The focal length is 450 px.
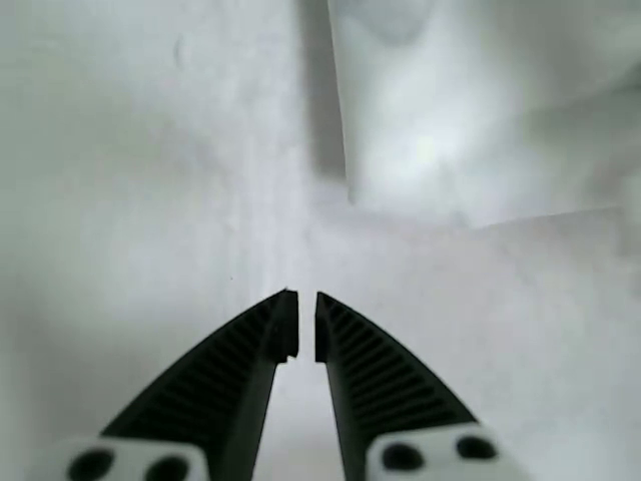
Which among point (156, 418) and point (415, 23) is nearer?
point (156, 418)

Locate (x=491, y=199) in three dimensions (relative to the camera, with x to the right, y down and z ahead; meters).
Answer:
(0.067, -0.016, 0.179)

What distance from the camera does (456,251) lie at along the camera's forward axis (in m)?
0.185

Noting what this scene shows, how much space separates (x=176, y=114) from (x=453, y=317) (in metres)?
0.140

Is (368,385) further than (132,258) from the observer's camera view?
No

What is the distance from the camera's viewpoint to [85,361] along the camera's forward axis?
209 mm

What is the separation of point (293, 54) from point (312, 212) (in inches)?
2.37

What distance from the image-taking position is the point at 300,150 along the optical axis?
0.583 feet

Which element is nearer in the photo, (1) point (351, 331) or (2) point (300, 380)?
(1) point (351, 331)

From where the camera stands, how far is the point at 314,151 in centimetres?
17.7

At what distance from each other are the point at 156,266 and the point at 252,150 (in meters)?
0.065

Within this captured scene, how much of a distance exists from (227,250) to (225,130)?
0.160 ft

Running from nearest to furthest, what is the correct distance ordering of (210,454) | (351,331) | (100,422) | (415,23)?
(210,454) < (351,331) < (415,23) < (100,422)

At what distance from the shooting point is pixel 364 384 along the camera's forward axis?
0.095 meters

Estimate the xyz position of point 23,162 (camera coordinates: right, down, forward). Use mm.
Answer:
(-121, -31, 186)

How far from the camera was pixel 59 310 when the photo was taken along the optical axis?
202mm

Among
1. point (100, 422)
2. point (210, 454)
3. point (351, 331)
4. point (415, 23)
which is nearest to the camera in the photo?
point (210, 454)

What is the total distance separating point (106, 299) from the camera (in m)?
0.200

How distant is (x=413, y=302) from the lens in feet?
0.630

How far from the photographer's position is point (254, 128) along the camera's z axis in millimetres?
176

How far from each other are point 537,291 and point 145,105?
174mm

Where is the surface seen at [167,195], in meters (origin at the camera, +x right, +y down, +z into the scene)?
(-0.062, -0.018, 0.186)

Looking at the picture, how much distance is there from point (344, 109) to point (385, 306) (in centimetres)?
8.3
